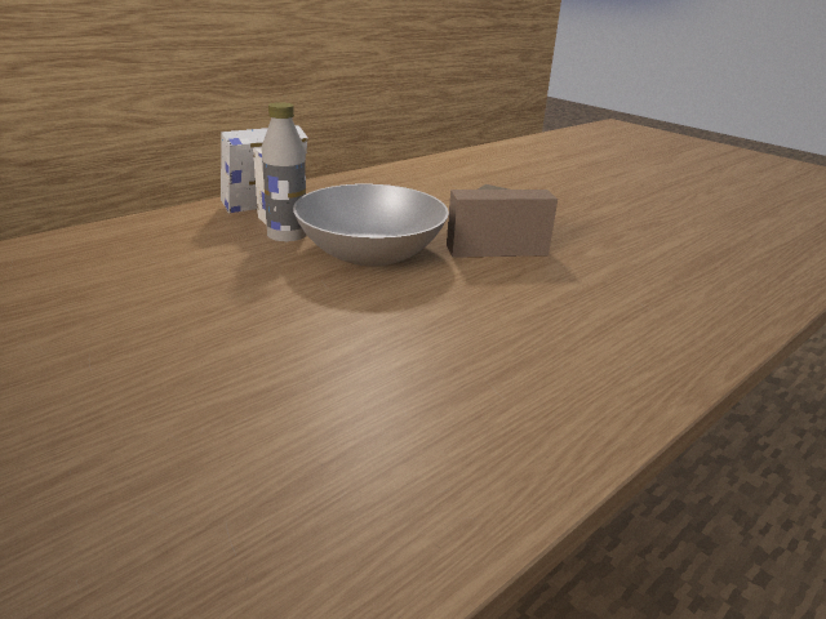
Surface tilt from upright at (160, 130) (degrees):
0
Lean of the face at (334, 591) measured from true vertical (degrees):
90
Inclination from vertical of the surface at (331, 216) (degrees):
39
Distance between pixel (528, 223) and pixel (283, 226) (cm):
31.3
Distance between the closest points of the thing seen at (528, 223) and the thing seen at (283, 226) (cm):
18.7
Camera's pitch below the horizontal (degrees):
29
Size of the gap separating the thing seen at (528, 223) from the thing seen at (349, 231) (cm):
0.6
